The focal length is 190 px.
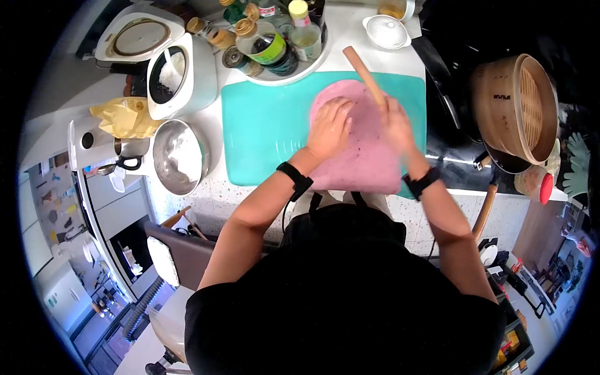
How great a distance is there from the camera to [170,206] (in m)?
1.736

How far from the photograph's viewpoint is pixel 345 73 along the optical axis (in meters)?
0.444

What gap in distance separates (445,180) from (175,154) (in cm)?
94.6

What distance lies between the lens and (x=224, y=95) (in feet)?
1.640

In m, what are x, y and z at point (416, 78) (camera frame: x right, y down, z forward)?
(0.303, -0.313, 0.428)

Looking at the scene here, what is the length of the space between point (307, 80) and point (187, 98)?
0.325 m

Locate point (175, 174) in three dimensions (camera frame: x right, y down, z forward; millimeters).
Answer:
(-488, -47, 562)

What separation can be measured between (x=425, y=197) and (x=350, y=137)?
259 millimetres

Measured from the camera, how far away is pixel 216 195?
5.167 ft

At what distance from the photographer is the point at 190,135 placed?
0.571 meters

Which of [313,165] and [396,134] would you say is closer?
[396,134]

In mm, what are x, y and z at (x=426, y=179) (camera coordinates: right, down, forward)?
(229, -16, 332)

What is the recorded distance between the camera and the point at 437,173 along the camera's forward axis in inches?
12.93

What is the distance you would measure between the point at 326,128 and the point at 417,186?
223mm

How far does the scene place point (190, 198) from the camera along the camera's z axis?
1.621 metres

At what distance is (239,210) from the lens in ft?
1.095

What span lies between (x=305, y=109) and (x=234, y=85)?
234 millimetres

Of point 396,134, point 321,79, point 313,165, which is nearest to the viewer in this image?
point 396,134

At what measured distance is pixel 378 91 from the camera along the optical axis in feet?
1.212

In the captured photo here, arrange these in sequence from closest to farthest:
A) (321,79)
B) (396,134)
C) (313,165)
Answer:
1. (396,134)
2. (313,165)
3. (321,79)

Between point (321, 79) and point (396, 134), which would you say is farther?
point (321, 79)

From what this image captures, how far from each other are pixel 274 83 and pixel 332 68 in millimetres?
164
